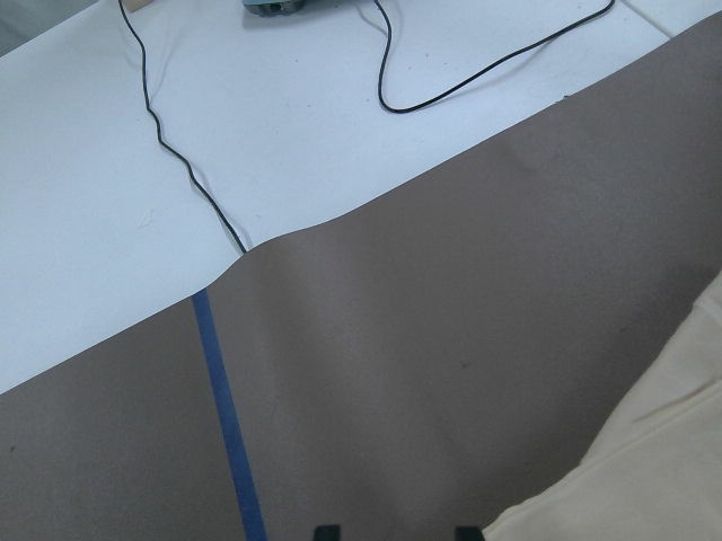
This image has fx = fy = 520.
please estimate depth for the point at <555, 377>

0.234 metres

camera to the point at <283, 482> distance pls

0.247 metres

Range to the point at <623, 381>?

0.225 metres

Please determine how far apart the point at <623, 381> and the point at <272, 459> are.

0.164 metres

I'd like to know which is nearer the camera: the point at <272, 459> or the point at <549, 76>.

the point at <272, 459>

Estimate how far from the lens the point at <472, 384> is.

0.243 metres

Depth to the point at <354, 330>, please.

0.274 metres

